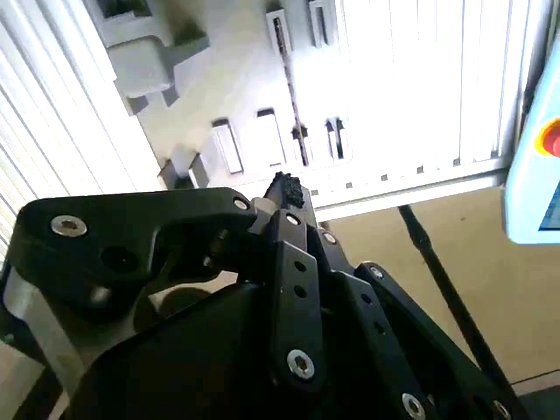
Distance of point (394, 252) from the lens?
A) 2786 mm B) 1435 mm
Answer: B
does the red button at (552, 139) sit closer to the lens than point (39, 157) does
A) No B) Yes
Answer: B
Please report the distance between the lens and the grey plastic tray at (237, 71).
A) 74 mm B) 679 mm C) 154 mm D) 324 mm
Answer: D
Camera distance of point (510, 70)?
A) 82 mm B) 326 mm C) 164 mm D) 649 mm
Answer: B
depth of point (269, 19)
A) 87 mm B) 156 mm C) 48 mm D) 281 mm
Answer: D
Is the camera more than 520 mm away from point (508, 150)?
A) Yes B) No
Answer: B
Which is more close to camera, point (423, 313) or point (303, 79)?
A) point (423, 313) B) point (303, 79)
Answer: A
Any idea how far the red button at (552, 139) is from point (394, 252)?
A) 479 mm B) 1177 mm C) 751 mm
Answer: B
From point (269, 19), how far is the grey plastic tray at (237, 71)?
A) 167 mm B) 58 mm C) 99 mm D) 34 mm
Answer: B
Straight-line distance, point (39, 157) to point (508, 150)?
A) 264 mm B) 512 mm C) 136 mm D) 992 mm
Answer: B
